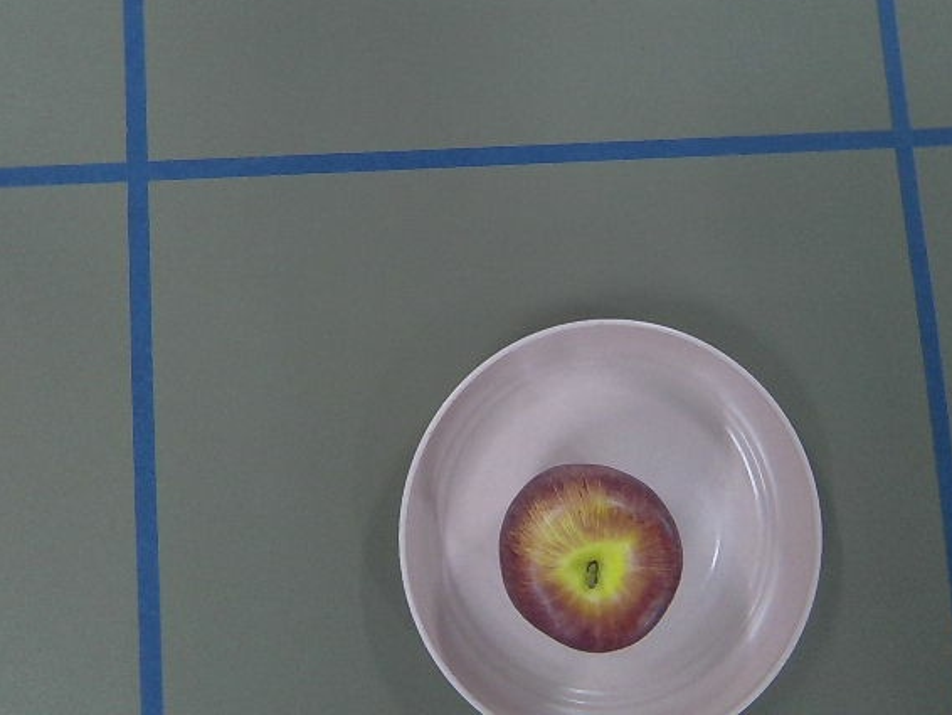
The true width of the apple is 7.6 cm.
Seen from the camera, of the apple and the plate the further one is the plate.
